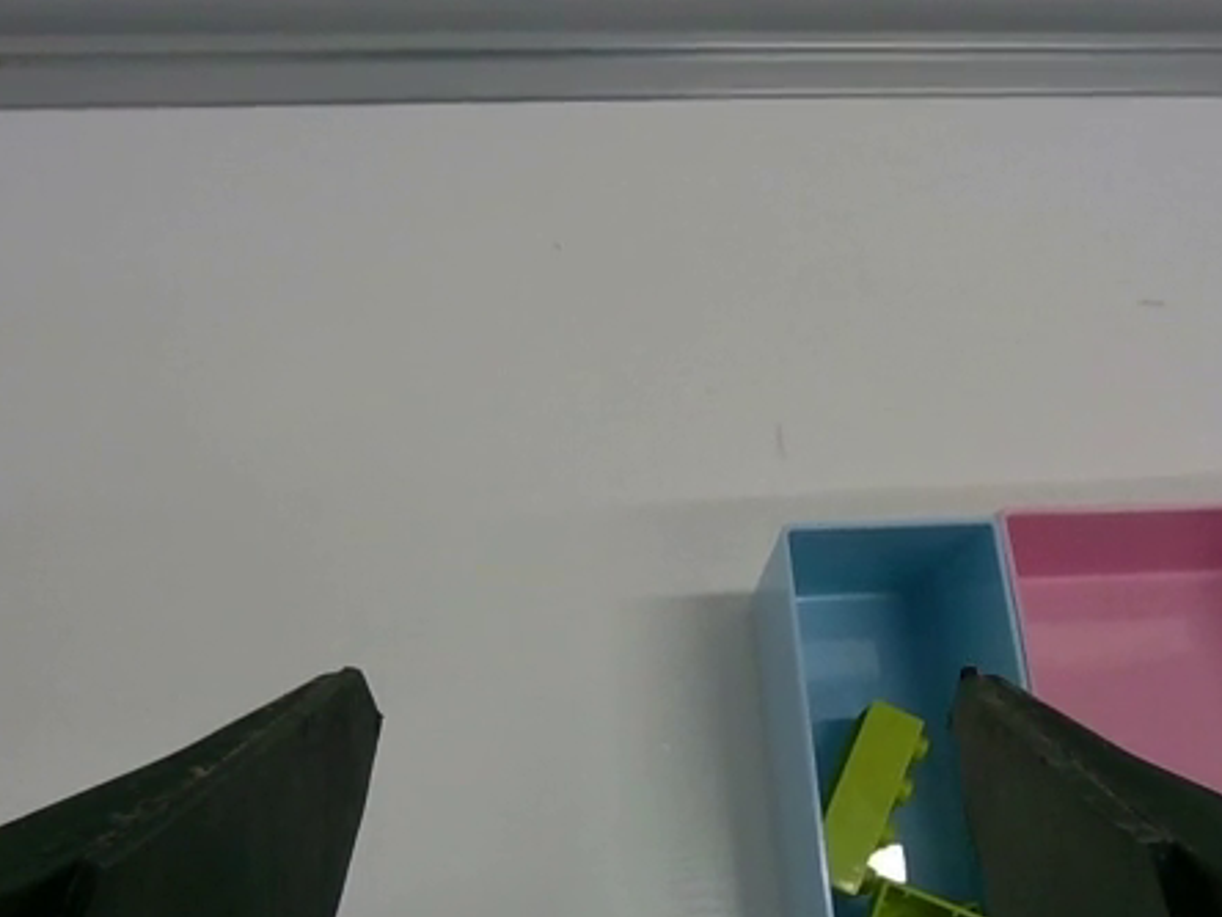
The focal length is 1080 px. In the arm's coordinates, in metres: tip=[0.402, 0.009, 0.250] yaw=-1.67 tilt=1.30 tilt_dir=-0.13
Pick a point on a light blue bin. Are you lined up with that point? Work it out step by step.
Light blue bin: pixel (871, 607)
Where the gripper would land, going straight down: (613, 908)
Error right in the picture ≈ 0.096 m
Error up in the picture ≈ 0.110 m
Picture right, in the arm's axes = (cos(yaw), sin(yaw)) = (cos(-1.67), sin(-1.67)) = (-0.099, -0.995)
Picture up, in the arm's axes = (-sin(yaw), cos(yaw)) = (0.995, -0.099)
Move = error right · picture right + error up · picture up = 0.096 · (-0.099, -0.995) + 0.110 · (0.995, -0.099) = (0.100, -0.106) m
Goal = tip + move = (0.402, 0.009) + (0.100, -0.106) = (0.502, -0.097) m
Length of the move = √(0.100² + (-0.106)²) = 0.146 m
Lined up (within 0.02 m)? 0.146 ≥ 0.02, so no
